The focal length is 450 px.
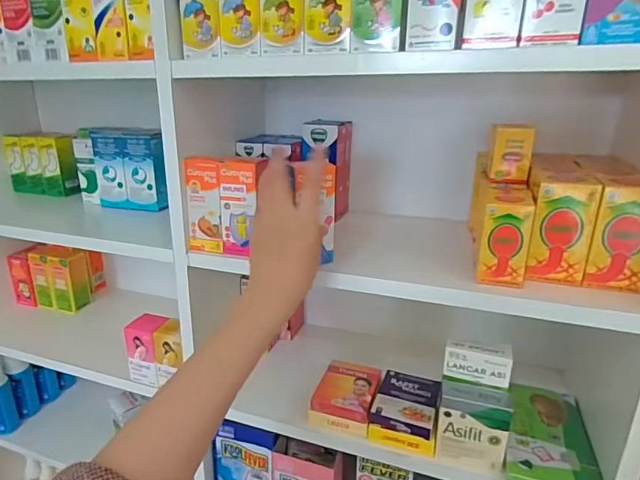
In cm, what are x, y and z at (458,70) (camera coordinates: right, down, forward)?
(12.2, -15.2, 41.3)

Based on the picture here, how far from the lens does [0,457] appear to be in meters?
0.809

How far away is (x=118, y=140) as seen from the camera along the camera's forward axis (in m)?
0.677

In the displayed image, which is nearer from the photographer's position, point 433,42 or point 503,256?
point 433,42

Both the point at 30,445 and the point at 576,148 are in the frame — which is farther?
the point at 30,445

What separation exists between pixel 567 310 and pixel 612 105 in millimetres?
290

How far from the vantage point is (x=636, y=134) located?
1.916 feet

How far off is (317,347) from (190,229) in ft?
1.020

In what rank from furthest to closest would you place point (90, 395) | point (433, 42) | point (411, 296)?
point (90, 395)
point (411, 296)
point (433, 42)

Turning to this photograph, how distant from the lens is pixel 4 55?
1.812 ft

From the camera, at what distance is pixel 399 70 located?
428mm

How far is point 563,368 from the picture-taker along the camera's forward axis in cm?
68.9

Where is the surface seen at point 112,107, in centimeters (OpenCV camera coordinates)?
(-44.1, -28.1, 91.5)

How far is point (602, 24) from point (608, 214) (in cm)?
16.6

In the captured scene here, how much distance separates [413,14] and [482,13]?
0.056 m

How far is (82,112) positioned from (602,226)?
915mm

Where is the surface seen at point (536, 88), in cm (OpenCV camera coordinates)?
(27.5, -19.4, 60.1)

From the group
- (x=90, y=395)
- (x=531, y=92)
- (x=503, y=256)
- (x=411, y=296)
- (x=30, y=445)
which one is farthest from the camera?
(x=90, y=395)

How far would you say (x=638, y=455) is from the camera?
45.1 centimetres

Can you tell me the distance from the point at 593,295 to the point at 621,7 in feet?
0.810

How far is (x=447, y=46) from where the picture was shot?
40.7 cm

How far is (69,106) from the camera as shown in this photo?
2.871ft

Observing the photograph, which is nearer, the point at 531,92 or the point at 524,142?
the point at 524,142
